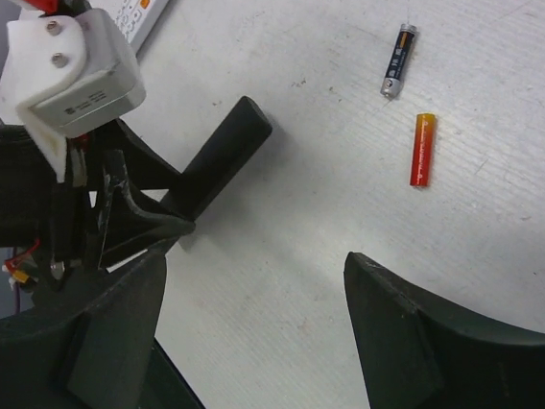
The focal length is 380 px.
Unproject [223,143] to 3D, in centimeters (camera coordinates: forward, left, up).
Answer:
(27.7, 3.6, 4.5)

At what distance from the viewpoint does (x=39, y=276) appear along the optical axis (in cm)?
46.7

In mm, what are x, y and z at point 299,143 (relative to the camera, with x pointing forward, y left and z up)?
(279, -20, 44)

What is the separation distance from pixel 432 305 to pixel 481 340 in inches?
1.11

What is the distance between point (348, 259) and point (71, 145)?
14.4cm

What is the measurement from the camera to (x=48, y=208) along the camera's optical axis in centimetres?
20.6

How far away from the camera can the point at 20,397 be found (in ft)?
0.191

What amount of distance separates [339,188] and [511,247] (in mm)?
106

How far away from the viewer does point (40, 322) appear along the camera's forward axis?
0.075 m

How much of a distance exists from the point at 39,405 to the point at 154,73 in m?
0.354

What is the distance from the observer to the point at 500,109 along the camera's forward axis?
8.33 inches

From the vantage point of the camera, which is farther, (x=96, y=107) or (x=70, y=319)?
(x=96, y=107)

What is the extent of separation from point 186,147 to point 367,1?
185mm

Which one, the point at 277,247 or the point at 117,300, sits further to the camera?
the point at 277,247

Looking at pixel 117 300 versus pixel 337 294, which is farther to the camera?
pixel 337 294

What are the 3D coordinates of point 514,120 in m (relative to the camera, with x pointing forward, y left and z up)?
(0.208, -0.131, 0.045)

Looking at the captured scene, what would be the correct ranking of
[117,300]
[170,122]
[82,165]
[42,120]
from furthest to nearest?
1. [170,122]
2. [82,165]
3. [42,120]
4. [117,300]

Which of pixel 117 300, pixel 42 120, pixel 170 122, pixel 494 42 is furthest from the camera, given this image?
pixel 170 122

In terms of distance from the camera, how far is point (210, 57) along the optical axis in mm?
329

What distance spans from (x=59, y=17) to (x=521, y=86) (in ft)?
0.745

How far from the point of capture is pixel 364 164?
252mm

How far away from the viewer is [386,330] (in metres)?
0.103

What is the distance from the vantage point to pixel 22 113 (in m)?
0.149
